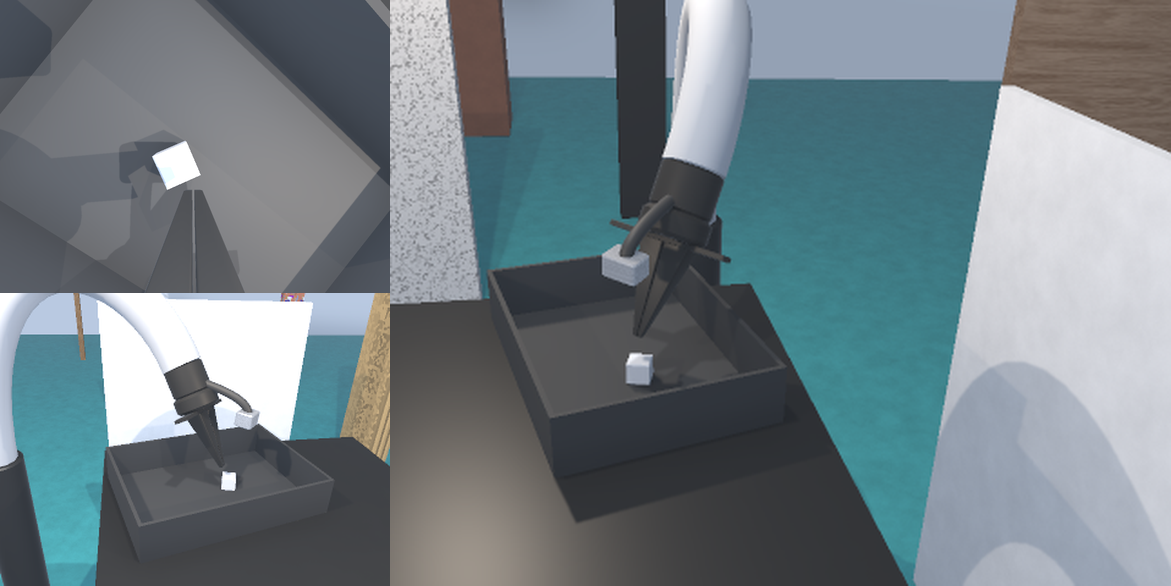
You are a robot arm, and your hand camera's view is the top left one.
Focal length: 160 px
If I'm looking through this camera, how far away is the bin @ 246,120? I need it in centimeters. 12.9 cm
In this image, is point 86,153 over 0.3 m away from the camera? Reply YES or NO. NO
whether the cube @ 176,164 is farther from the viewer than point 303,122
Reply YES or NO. NO
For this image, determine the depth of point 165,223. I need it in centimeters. 12.8 cm
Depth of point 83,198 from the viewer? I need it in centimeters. 12.0 cm
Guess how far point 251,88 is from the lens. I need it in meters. 0.127 m
